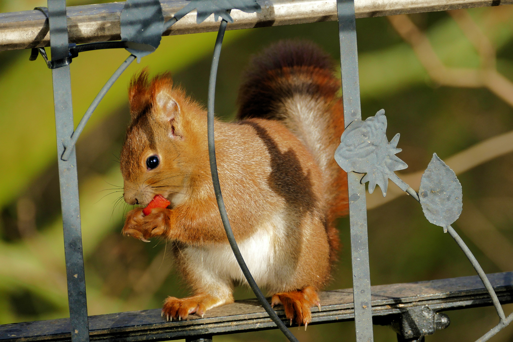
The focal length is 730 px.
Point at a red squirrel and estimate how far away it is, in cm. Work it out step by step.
Location: (250, 176)
Edge pixels: (229, 301), (260, 53)
Apparent size = √((260 − 229)² + (301 − 53)²) = 250 px
Actual size ≈ 20.6 cm
Distance from the camera = focal length × actual size ÷ apparent size = 730 × 20.6 ÷ 250 = 60.2 cm
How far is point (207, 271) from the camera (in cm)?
62.3
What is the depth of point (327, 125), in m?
0.66
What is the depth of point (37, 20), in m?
0.41
